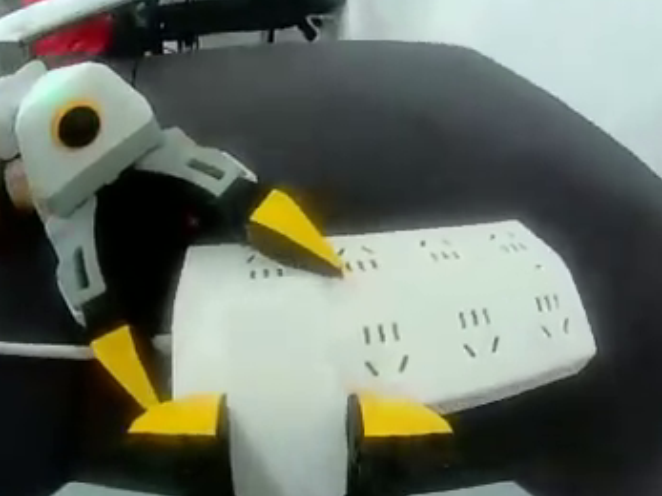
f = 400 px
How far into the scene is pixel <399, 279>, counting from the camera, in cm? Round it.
19 cm
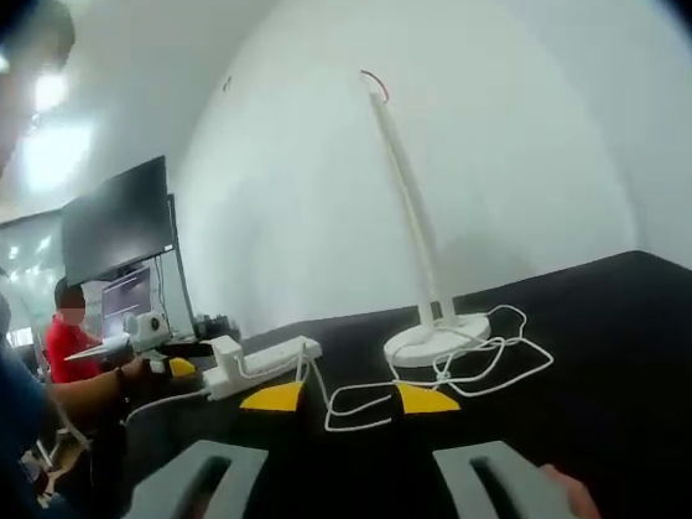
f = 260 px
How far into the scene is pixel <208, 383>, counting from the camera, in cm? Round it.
31 cm
